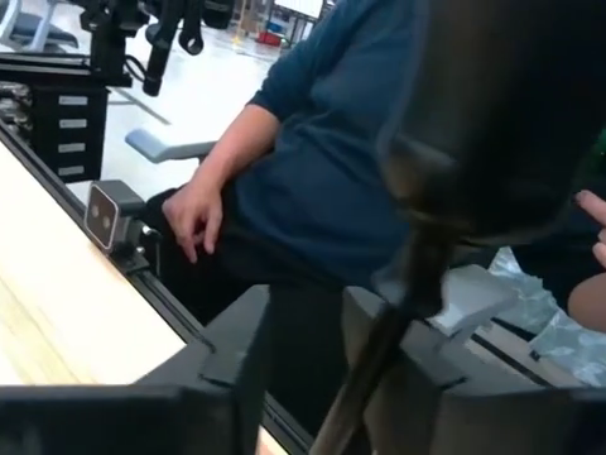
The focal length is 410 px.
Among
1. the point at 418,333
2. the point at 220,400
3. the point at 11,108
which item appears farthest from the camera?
the point at 11,108

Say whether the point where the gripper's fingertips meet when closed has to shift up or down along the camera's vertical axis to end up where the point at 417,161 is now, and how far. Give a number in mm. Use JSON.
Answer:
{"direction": "up", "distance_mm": 30}

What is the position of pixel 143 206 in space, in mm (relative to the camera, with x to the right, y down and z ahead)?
(-147, -19, 364)

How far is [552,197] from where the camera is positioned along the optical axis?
61mm

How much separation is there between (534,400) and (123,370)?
1.007ft

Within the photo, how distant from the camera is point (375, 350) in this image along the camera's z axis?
0.077m

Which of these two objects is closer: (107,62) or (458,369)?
(458,369)

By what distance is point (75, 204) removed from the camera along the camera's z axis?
426 millimetres

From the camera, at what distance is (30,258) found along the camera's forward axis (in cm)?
35.4

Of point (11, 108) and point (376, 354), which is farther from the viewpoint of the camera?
point (11, 108)

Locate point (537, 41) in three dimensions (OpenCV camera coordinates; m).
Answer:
(0.029, -0.023, 0.053)

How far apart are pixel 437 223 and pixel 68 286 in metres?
0.363

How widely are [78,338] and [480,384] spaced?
32.0 centimetres

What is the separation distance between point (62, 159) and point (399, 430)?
846mm

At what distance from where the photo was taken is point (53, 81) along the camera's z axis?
0.686 meters

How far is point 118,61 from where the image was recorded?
2.316ft

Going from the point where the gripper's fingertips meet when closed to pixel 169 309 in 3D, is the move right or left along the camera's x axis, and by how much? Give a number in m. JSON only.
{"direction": "left", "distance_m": 0.122}

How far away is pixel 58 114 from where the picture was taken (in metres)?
0.706

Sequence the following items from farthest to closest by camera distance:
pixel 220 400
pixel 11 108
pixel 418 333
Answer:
pixel 11 108 → pixel 418 333 → pixel 220 400

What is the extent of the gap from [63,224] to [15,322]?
0.446 feet

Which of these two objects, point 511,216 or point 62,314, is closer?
point 511,216

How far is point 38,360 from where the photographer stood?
0.273m

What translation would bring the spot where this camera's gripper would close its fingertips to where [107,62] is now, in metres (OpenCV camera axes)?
(-0.348, -0.313, 0.589)

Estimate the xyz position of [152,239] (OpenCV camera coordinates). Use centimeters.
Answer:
(-14.9, 1.2, 39.2)

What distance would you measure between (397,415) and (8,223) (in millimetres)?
437

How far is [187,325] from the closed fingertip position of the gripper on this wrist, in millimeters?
270

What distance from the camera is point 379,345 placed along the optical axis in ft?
0.253
